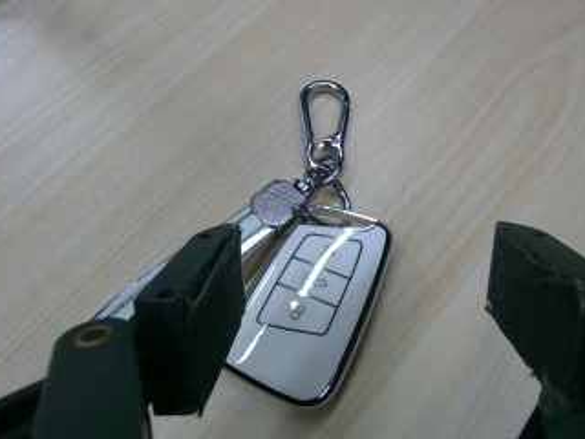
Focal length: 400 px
Input: If the gripper ignored the item closer to the image's top edge, which of the silver carabiner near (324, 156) or the key fob would it pick?
Output: The key fob.
Input: Sliding a ruler held flat across the picture from its bottom edge upward, which of the silver carabiner or the key fob does the ruler reach first?
Output: The key fob.
